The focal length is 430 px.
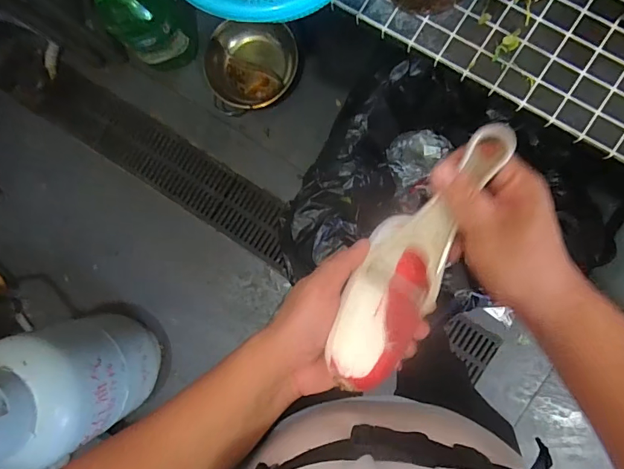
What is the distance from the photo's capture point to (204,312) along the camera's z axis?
55.37 inches

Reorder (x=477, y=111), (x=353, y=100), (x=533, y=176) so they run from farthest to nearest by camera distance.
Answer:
(x=353, y=100), (x=477, y=111), (x=533, y=176)

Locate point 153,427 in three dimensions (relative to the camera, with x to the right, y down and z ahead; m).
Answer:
(-0.118, 0.143, 0.318)

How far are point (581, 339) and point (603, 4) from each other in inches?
22.33

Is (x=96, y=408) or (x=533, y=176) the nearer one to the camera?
(x=533, y=176)

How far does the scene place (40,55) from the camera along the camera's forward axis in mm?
1632

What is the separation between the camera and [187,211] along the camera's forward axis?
4.789ft

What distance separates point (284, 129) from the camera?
4.743 feet

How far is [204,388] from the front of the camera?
33.9 cm

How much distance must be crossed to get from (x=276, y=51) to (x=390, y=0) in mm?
819

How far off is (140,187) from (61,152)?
1.093ft

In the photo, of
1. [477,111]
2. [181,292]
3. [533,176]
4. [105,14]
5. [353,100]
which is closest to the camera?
[533,176]

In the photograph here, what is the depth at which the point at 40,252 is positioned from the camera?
150.5 cm

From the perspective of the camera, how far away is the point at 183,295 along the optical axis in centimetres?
142.7

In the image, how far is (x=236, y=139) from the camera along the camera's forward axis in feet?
4.778

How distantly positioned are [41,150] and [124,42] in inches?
21.02

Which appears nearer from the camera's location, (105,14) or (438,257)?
(438,257)

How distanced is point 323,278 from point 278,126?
1172 mm

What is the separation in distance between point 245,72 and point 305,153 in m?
0.338

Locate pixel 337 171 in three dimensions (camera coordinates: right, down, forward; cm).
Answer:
(5.1, -12.3, 84.2)

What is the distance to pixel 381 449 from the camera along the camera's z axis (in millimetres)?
299

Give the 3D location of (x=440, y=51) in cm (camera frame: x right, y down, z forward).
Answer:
(19.8, -28.1, 65.7)

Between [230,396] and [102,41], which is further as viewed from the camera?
[102,41]
